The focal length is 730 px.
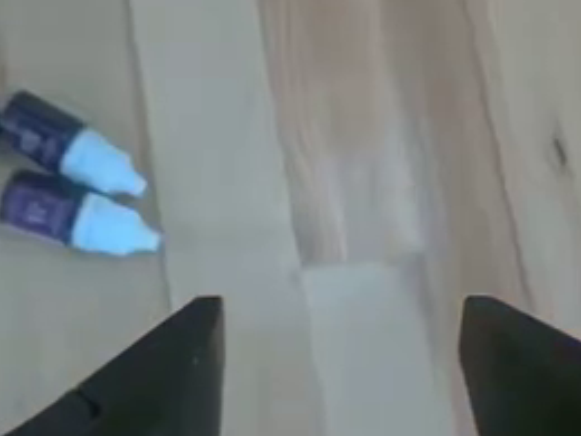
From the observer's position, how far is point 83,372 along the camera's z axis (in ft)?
0.745

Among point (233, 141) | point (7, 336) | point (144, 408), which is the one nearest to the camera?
point (144, 408)

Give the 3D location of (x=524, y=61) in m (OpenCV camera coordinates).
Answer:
(0.087, -0.058, 0.270)

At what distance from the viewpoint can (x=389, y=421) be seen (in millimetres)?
240

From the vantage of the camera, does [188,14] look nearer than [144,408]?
No

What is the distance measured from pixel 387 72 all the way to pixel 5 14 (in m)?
0.133

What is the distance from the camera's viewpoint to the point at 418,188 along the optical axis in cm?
25.5

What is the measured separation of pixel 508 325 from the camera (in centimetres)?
9.4

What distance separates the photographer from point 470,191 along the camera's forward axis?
10.17 inches

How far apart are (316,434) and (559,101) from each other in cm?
14.9

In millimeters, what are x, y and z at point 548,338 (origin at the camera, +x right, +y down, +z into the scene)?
(32, 15, 90)

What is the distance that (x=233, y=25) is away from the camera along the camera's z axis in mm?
254

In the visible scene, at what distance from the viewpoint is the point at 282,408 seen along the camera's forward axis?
235 millimetres

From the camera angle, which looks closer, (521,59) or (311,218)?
(311,218)

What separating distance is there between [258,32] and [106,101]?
0.058 metres

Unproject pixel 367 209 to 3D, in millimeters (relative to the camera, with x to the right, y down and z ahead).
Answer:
(26, -3, 251)

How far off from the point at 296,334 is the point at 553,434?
0.535ft

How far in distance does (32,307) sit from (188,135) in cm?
7.5

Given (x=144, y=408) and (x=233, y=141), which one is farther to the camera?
(x=233, y=141)

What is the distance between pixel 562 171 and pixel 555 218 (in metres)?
0.018

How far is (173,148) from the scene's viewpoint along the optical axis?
0.798 ft

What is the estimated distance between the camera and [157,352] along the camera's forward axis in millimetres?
85

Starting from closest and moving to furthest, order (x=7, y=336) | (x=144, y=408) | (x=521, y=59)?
1. (x=144, y=408)
2. (x=7, y=336)
3. (x=521, y=59)
